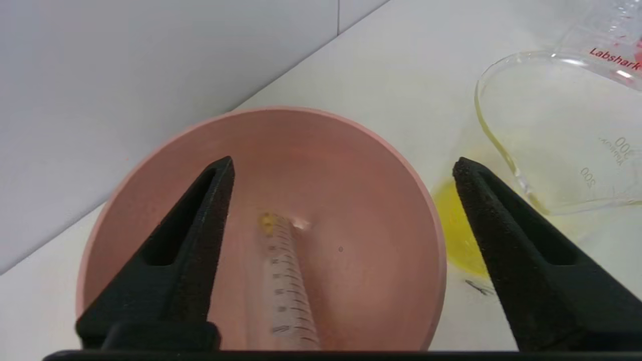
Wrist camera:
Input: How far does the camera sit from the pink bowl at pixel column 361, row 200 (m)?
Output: About 0.182 m
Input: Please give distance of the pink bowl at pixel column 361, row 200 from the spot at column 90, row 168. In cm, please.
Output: About 17.9 cm
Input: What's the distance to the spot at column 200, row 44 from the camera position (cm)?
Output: About 22.2 cm
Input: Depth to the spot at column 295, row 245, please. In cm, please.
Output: About 20.7 cm
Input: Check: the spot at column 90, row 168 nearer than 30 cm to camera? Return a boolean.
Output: True
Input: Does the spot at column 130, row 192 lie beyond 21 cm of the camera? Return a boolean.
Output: False
